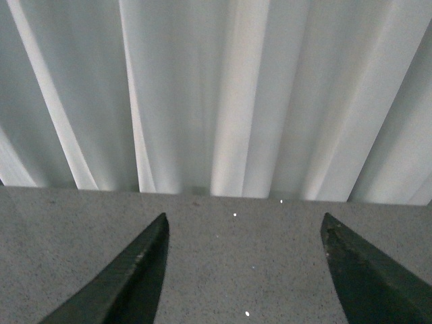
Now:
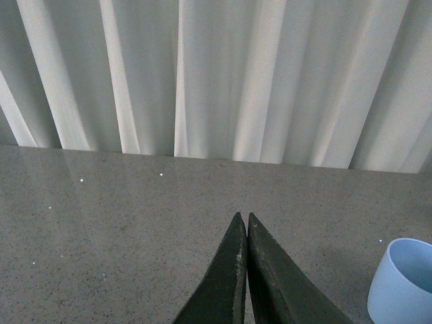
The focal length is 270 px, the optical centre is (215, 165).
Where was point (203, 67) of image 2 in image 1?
[164, 92]
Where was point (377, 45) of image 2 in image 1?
[390, 64]
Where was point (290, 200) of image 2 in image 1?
[278, 257]
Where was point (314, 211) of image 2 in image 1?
[308, 274]
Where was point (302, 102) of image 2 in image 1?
[293, 130]
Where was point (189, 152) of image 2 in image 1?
[157, 187]
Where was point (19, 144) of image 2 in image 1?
out of view
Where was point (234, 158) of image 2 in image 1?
[211, 195]
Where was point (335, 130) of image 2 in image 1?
[333, 163]
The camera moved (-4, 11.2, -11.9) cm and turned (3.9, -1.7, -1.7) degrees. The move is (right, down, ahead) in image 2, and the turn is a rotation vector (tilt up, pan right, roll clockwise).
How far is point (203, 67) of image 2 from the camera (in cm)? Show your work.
Match in image 1: (164, 92)
Lens distortion: small
Corrected for the turn = (164, 92) rotated by (-3.9, 1.7, 1.7) degrees = (175, 110)
Disparity in y = 110 - 67 = 43 px
Pixels from centre = 110 - 165 = -55 px
Depth = (focal length * move down - pixels from centre * move ahead) / disparity = (270 * 11.2 - (-55) * (-11.9)) / 43 = (3024 - 654.5) / 43 = 2369.5 / 43 = 55.1 cm
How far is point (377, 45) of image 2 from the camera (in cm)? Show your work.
Match in image 1: (390, 64)
Lens distortion: small
Corrected for the turn = (390, 64) rotated by (-3.9, 1.7, 1.7) degrees = (400, 88)
Disparity in y = 88 - 45 = 43 px
Pixels from centre = 88 - 165 = -77 px
Depth = (focal length * move down - pixels from centre * move ahead) / disparity = (270 * 11.2 - (-77) * (-11.9)) / 43 = (3024 - 916.3) / 43 = 2107.7 / 43 = 49.0 cm
